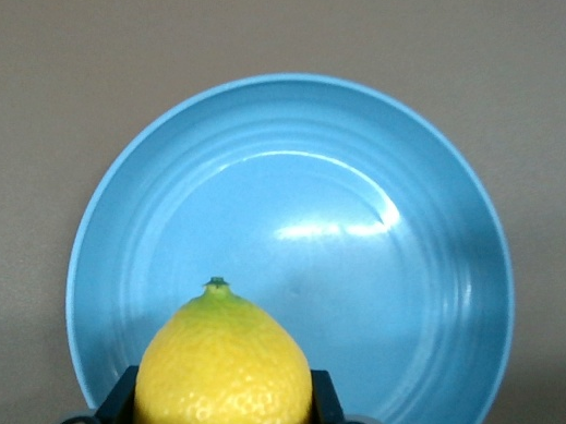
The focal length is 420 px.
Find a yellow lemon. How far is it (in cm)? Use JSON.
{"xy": [223, 395], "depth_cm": 12.1}
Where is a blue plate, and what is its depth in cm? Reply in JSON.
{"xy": [337, 249], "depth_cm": 20.5}
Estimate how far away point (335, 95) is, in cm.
19.0
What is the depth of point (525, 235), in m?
0.225
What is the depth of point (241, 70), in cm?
21.0
